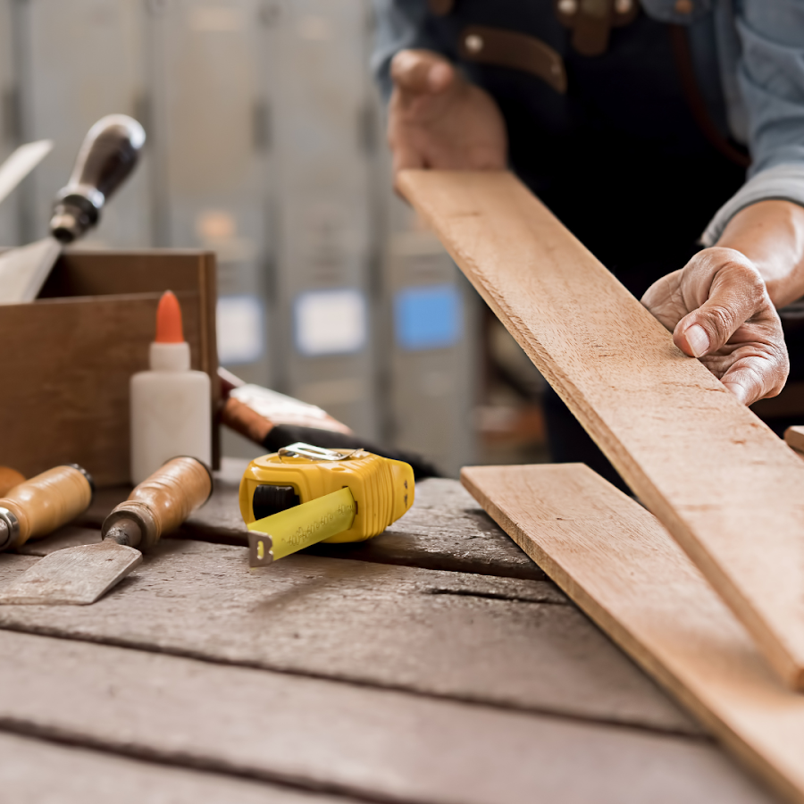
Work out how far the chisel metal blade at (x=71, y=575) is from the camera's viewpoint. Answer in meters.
0.776 m
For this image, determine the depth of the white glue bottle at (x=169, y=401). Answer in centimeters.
103.2 cm
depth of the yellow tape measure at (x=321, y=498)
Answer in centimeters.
81.8 cm
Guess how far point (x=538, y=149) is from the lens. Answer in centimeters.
129.7 cm
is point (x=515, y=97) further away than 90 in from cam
Nope
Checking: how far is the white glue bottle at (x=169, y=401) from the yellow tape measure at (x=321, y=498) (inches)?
10.2 in
